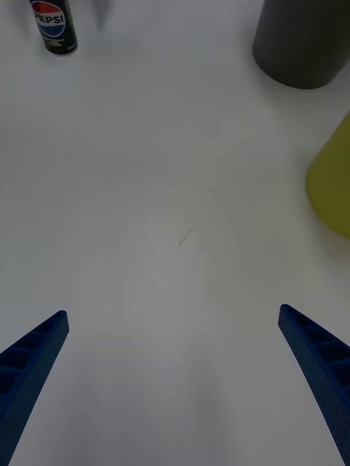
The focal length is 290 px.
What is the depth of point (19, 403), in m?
0.10
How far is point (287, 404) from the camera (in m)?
0.30
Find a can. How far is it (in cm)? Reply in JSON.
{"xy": [55, 25], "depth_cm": 40.4}
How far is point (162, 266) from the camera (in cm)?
34.2
